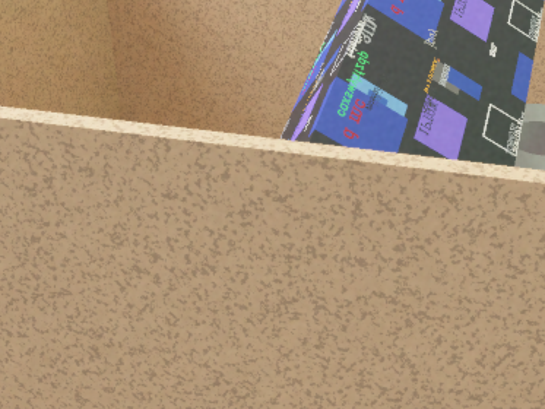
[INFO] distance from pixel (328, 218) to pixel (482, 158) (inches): 3.5
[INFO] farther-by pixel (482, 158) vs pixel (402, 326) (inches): 2.2
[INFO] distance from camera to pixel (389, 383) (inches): 10.2
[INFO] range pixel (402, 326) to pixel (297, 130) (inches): 3.9
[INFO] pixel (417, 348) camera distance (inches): 9.9
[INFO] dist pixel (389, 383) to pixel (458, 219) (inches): 2.4
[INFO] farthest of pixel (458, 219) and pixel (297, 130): pixel (297, 130)
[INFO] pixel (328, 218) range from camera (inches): 9.4
